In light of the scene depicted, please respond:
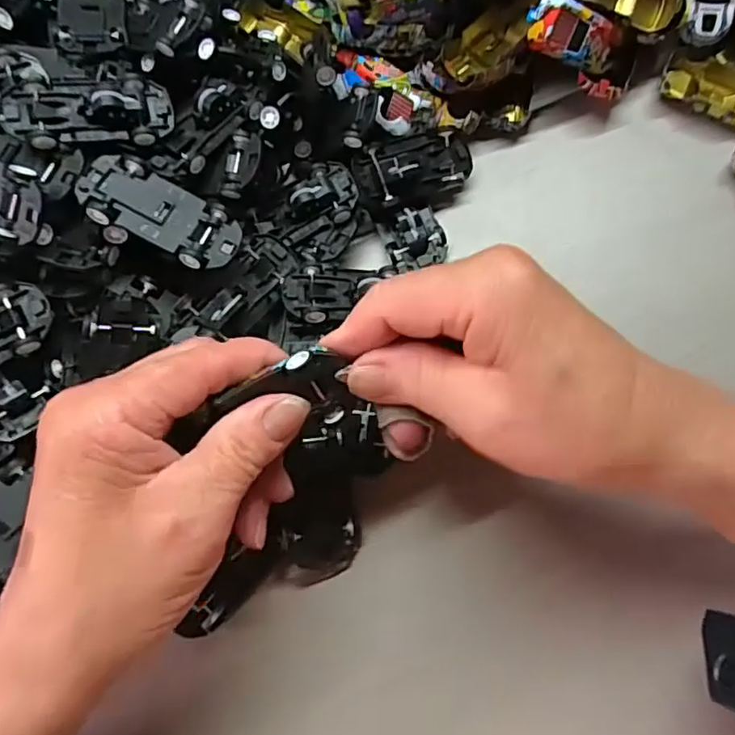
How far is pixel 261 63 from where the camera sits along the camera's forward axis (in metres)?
0.287

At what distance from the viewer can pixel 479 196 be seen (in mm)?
308

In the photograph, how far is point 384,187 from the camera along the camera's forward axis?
0.286m

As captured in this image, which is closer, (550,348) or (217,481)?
(550,348)

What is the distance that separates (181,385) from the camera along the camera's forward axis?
199mm

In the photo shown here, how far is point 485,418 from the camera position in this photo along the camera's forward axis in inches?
7.37

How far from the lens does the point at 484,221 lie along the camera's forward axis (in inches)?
11.93

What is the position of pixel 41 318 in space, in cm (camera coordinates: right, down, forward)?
(-13.6, -2.2, 26.4)

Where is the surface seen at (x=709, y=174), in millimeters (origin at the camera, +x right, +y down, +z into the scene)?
(186, -105, 299)

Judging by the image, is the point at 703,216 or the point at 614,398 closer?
the point at 614,398

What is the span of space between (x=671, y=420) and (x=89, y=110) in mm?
258

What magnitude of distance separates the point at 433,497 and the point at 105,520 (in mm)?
139

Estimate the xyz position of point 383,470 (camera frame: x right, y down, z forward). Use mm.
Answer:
(8, 45, 273)

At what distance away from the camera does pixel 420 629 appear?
264 millimetres

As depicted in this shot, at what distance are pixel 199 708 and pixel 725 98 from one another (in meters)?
0.399

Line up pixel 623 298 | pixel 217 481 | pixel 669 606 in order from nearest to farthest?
pixel 217 481
pixel 669 606
pixel 623 298

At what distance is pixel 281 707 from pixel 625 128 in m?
0.332

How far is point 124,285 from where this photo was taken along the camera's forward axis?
0.272 meters

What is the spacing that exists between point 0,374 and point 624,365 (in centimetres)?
24.7

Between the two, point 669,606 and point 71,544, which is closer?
point 71,544

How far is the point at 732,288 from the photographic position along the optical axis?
11.18 inches

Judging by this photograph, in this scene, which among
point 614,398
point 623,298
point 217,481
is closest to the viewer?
point 614,398

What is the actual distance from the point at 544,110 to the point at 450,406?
0.216 metres
